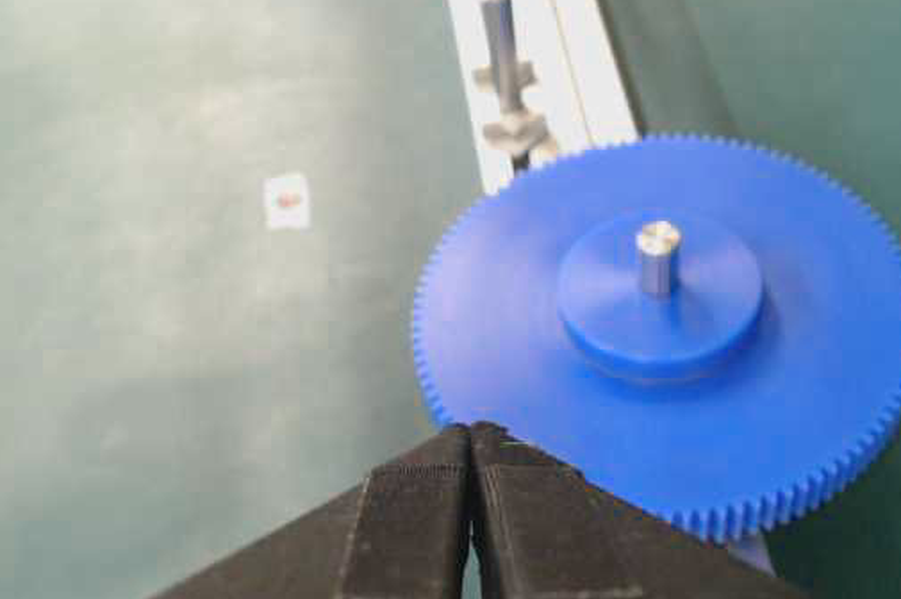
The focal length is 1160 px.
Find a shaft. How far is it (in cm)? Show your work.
Pixel: (659, 257)
Endpoints: (659, 221), (659, 298)
Size in pixels = 298 − 221 = 77 px
Actual size ≈ 2.0 cm
Distance = focal length × actual size ÷ size in pixels = 1160 × 2.0 ÷ 77 = 30.1 cm
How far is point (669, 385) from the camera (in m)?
0.308
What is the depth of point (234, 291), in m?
0.433
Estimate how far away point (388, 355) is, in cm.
40.4
